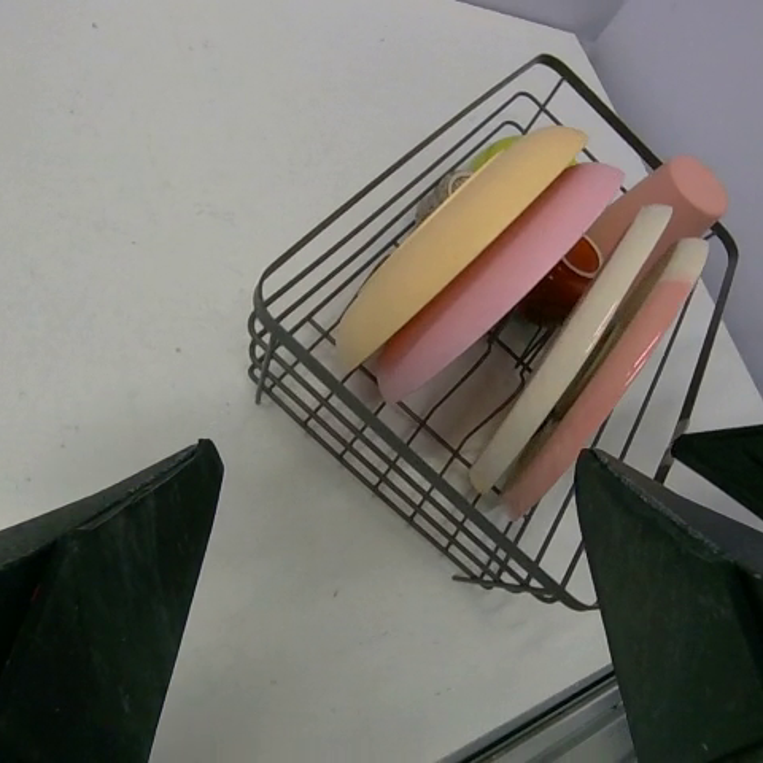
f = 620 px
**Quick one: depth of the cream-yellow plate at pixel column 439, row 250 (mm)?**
It's about 291 millimeters away.

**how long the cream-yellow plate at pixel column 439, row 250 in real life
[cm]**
Roughly 16.7 centimeters.

